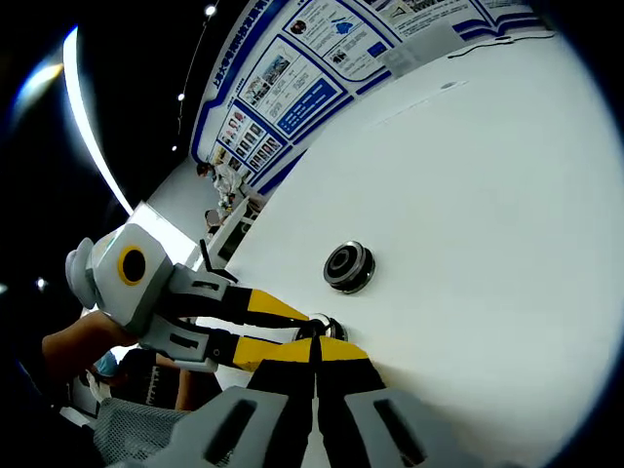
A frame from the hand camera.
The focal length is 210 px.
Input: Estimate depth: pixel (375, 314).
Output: Roughly 0.13 m from the viewpoint.
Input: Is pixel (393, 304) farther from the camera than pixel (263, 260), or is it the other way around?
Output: Pixel (263, 260) is the more distant one.
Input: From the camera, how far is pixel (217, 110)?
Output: The depth is 2.46 m.
